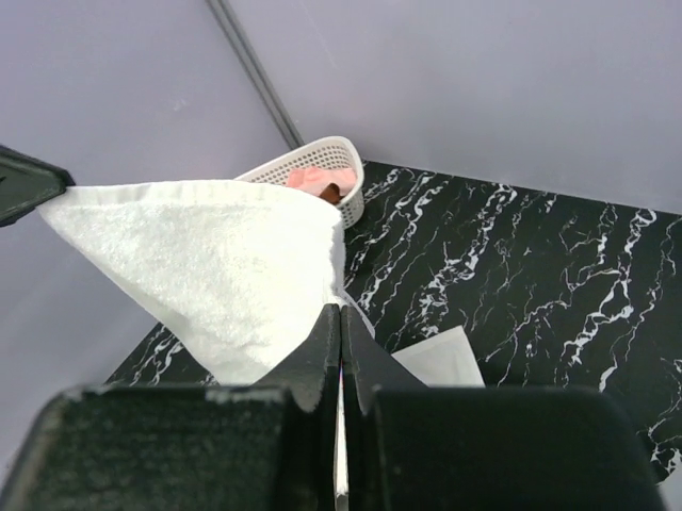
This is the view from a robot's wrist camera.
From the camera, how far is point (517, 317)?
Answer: Its depth is about 589 mm.
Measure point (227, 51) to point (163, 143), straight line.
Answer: Roughly 235 mm.
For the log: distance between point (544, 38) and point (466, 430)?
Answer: I get 615 mm.
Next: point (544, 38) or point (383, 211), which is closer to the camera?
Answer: Closer: point (544, 38)
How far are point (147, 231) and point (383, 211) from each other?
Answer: approx 594 mm
